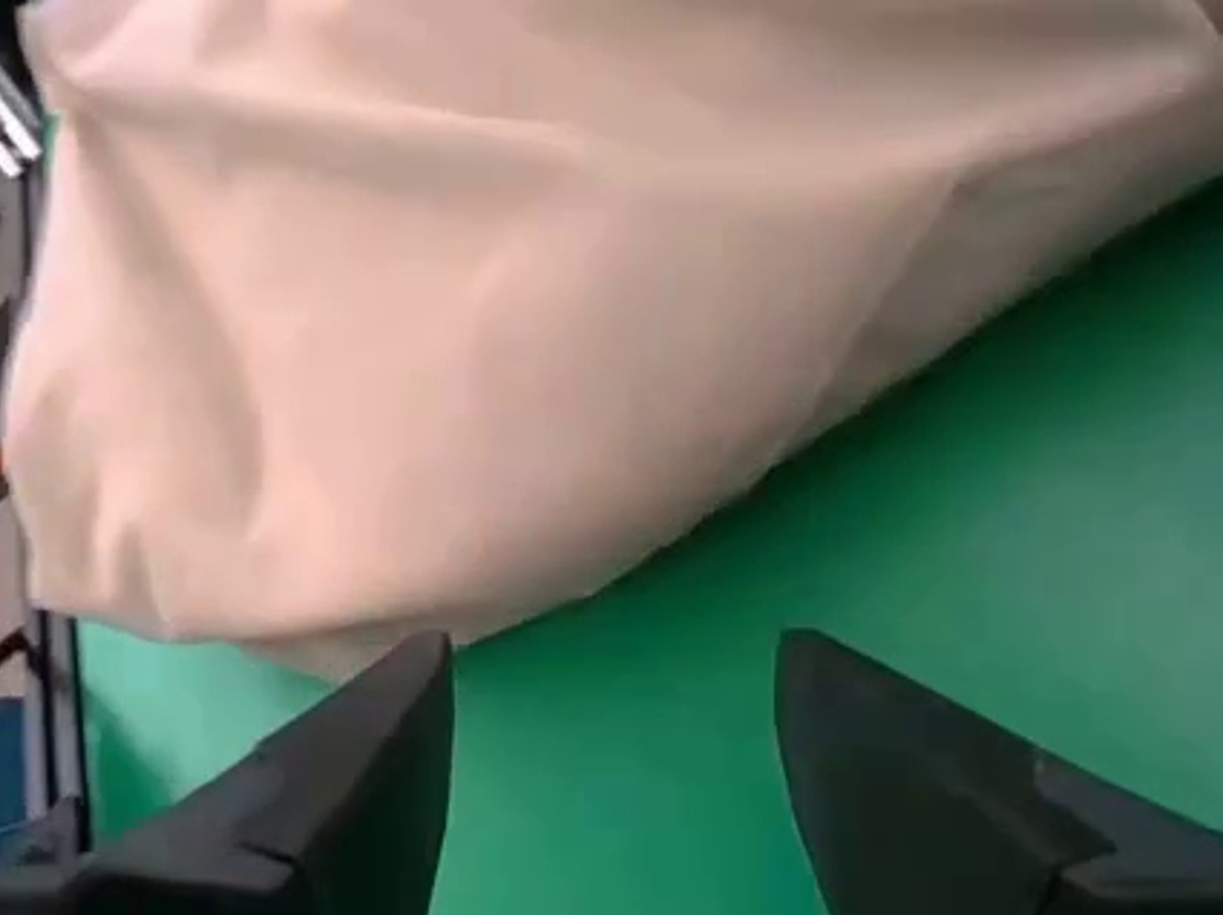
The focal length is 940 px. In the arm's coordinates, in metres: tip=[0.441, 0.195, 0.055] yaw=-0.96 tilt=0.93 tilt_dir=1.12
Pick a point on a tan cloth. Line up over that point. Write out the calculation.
Tan cloth: pixel (502, 257)
Going straight down, the gripper lands at: (790, 749)
Gap right in the image ≈ -0.021 m
Gap up in the image ≈ 0.072 m
Image right, in the arm's axes = (cos(yaw), sin(yaw)) = (cos(-0.96), sin(-0.96)) = (0.574, -0.819)
Image up, in the arm's axes = (-sin(yaw), cos(yaw)) = (0.819, 0.574)
Move = gap right × image right + gap up × image up = -0.021 × (0.574, -0.819) + 0.072 × (0.819, 0.574) = (0.047, 0.059) m
Target = tip + move = (0.441, 0.195) + (0.047, 0.059) = (0.488, 0.254) m
Length of the move = √(0.047² + 0.059²) = 0.075 m
Lined up already (within 0.02 m)? 0.075 ≥ 0.02, so no
